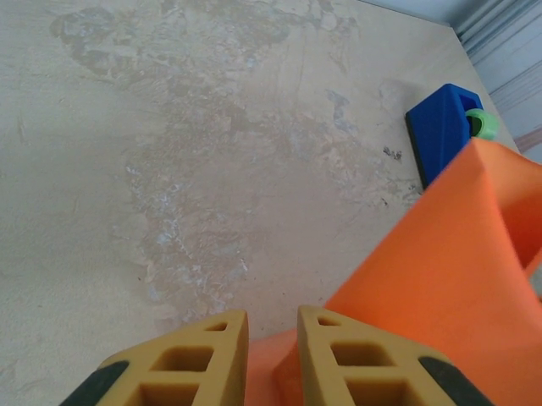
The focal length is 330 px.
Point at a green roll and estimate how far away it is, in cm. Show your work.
Location: (484, 123)
Opposite edges: (469, 121), (498, 127)
Apparent span = √((498 - 469)² + (127 - 121)²) = 30 px
Actual span ≈ 3.1 cm
Distance from the camera = focal length × actual span / apparent span = 330 × 3.1 / 30 = 34.1 cm
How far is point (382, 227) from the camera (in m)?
0.342
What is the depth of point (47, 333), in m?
0.189
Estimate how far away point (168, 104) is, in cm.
28.5
